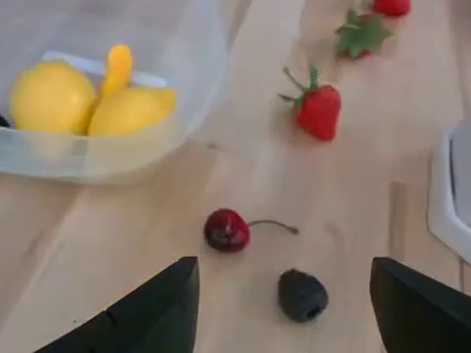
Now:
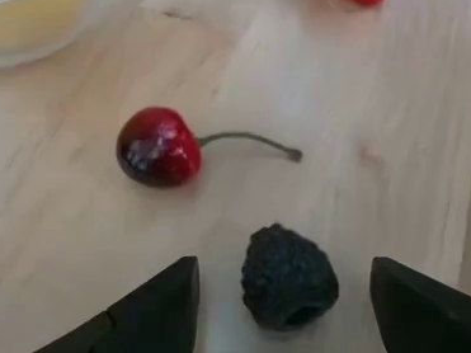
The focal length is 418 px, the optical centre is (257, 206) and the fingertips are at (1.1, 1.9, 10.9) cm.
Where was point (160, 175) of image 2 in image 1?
[229, 246]
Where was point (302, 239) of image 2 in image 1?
[309, 275]
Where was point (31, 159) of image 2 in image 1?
[145, 239]
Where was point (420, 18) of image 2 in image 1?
[354, 146]
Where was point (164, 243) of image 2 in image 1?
[230, 283]
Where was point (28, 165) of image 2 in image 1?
[144, 243]
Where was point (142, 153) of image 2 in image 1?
[219, 233]
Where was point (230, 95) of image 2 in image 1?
[255, 198]
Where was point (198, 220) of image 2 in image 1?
[244, 270]
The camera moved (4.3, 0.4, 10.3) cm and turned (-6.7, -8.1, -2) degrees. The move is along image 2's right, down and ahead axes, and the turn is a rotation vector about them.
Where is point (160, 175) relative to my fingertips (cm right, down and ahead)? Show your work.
Match in image 1: (229, 246)
Lens distortion: small
With the camera's turn undone = (229, 246) rotated by (6.7, 8.1, 2) degrees = (288, 197)
Parallax in x = 288 − 160 = 128 px
Pixels from centre = 288 − 257 = 31 px
Depth = (focal length × move right − pixels from centre × move ahead) ÷ parallax = (418 × 4.3 − 31 × 10.3) ÷ 128 = (1797.4 − 319.3) ÷ 128 = 1478.1 ÷ 128 = 11.5 cm
Right of the camera = (x − centre x) × depth ÷ focal length = (160 − 257) × 11.5 ÷ 418 = -2.7 cm
Down from the camera = (y − centre y) × depth ÷ focal length = (175 − 206) × 11.5 ÷ 418 = -0.9 cm
From the fingertips = (right, down, depth) − fingertips = (-2.7, -0.9, 11.5) − (1.1, 1.9, 10.9) = (-3.8, -2.8, 0.6) cm
Between the fingers? no
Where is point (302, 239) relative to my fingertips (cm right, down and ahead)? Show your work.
Match in image 1: (309, 275)
Lens distortion: small
With the camera's turn undone = (309, 275) rotated by (6.7, 8.1, 2) degrees = (368, 229)
Parallax in x = 368 − 302 = 66 px
Pixels from centre = 368 − 257 = 111 px
Depth = (focal length × move right − pixels from centre × move ahead) ÷ parallax = (418 × 4.3 − 111 × 10.3) ÷ 66 = (1797.4 − 1143.3) ÷ 66 = 654.1 ÷ 66 = 9.9 cm
Right of the camera = (x − centre x) × depth ÷ focal length = (302 − 257) × 9.9 ÷ 418 = 1.1 cm
Down from the camera = (y − centre y) × depth ÷ focal length = (239 − 206) × 9.9 ÷ 418 = 0.8 cm
From the fingertips = (right, down, depth) − fingertips = (1.1, 0.8, 9.9) − (1.1, 1.9, 10.9) = (0.0, -1.1, -1.0) cm
Between the fingers? maybe
